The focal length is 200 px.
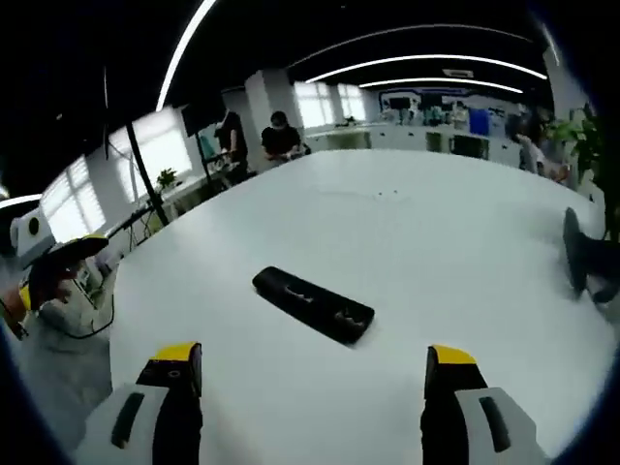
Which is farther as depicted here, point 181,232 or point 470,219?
point 181,232

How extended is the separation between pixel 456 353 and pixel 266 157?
216.6 cm

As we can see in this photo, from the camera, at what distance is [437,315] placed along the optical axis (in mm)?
161

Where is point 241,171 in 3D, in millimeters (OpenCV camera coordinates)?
(-772, -824, 2055)

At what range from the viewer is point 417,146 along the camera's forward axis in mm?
1879

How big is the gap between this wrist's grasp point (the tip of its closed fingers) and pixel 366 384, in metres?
0.062

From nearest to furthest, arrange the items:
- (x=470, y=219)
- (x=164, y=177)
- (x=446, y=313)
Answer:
(x=446, y=313), (x=470, y=219), (x=164, y=177)

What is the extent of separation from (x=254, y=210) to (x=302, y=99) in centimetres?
416.0

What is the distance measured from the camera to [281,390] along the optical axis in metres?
0.139

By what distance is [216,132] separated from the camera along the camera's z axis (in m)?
1.590

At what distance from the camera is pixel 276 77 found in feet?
8.448

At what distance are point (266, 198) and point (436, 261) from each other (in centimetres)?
47.9

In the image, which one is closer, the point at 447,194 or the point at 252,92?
the point at 447,194

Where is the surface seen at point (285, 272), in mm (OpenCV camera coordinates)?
(-32, 32, 247)

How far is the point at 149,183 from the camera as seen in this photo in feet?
2.229

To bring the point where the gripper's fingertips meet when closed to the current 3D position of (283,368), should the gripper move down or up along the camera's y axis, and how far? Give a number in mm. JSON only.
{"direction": "down", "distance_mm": 53}

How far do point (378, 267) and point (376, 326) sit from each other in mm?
83

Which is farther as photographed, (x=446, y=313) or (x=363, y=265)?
(x=363, y=265)

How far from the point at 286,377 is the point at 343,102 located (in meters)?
5.351

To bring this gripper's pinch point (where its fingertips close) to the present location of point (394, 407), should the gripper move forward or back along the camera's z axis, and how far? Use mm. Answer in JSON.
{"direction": "back", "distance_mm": 21}

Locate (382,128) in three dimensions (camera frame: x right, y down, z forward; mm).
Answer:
(843, -1417, 2045)

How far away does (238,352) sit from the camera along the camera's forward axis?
0.586 ft

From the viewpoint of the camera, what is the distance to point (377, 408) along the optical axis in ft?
0.361

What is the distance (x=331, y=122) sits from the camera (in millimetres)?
4051

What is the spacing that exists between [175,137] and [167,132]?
0.215 m

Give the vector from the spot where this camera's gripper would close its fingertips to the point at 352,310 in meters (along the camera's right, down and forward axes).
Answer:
(0.025, 0.002, 0.048)

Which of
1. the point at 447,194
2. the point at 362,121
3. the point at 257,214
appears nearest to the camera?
the point at 447,194
